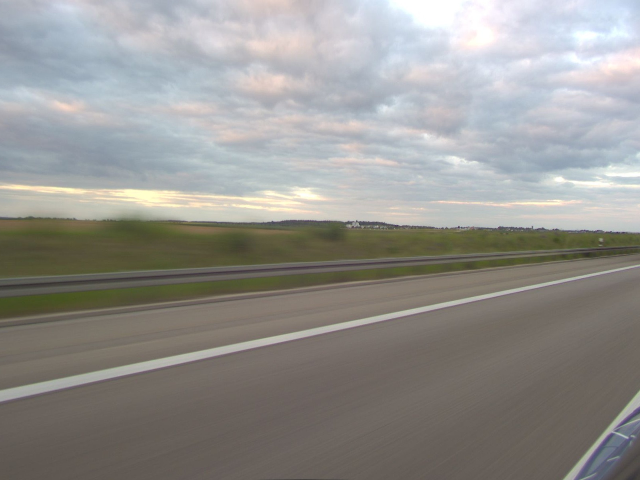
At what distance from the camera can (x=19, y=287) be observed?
20.9 feet

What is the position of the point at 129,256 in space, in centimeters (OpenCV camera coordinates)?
(-509, 41, 1038)

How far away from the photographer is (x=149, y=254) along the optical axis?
10688 mm

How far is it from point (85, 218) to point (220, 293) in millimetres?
5367

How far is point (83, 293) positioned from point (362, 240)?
37.5 ft

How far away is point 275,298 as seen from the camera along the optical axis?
908cm

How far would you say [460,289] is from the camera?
36.3 ft

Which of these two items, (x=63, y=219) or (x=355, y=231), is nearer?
(x=63, y=219)

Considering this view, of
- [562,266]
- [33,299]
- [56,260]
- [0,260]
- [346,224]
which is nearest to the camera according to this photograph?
[33,299]

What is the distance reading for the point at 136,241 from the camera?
432 inches

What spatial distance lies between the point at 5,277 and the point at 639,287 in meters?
15.9

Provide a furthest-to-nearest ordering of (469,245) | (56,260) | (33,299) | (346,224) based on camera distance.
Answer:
(469,245) → (346,224) → (56,260) → (33,299)

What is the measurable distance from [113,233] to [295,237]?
6366 mm

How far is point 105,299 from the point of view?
7740 mm

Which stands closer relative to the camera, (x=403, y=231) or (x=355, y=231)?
(x=355, y=231)

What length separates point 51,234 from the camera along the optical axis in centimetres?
975

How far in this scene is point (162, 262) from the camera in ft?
33.0

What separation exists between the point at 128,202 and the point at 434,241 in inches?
584

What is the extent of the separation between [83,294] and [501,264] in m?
17.5

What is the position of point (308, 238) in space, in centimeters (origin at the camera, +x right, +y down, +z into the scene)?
(-46, -5, 1535)

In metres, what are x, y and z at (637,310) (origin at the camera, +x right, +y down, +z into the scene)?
(6.38, 1.37, 8.26)

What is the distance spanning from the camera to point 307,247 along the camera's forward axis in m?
14.9

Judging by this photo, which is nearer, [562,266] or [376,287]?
[376,287]
